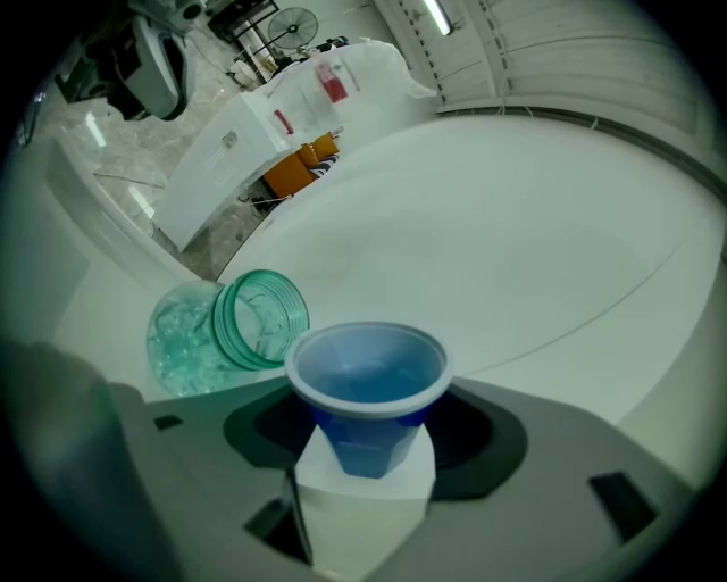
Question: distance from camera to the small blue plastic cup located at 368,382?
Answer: About 0.101 m.

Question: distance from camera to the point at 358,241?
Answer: About 0.344 m.

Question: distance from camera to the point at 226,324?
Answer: About 0.086 m.

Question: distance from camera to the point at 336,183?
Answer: About 0.890 m.

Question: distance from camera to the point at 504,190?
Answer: About 0.260 m.

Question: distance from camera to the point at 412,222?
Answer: About 0.308 m.

